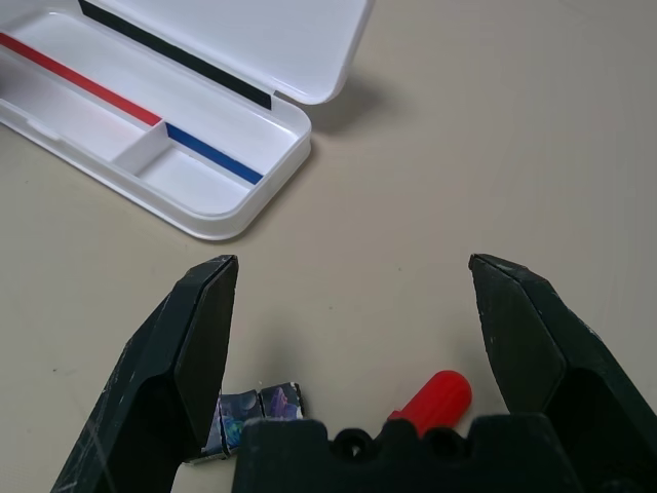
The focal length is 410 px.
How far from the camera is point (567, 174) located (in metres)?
0.234

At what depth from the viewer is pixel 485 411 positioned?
156 mm

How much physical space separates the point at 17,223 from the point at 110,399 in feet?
0.452

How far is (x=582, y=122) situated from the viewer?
262 mm

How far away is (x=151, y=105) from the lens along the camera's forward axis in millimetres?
211

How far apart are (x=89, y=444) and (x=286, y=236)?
0.129 metres

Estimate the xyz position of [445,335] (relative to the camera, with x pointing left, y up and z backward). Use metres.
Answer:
(-0.052, -0.037, -0.170)

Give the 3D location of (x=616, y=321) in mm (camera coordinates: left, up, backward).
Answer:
(-136, -35, -185)

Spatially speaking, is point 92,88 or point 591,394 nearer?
point 591,394

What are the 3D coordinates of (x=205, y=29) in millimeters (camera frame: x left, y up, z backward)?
(62, 116, -214)

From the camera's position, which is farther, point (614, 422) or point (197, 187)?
point (197, 187)

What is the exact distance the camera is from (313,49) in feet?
0.661

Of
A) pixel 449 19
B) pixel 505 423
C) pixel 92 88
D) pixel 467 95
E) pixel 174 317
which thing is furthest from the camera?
pixel 449 19

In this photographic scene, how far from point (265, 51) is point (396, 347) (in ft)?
0.526

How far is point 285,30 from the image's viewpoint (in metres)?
0.202

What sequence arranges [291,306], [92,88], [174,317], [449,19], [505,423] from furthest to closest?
[449,19]
[92,88]
[291,306]
[174,317]
[505,423]

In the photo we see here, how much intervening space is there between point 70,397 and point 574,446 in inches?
5.87

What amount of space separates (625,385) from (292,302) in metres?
0.118

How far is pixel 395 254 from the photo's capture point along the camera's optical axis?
0.188m

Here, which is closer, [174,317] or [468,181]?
[174,317]

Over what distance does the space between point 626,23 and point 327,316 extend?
1.281 ft

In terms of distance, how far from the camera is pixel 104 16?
0.231 metres

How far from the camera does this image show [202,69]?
0.733 ft
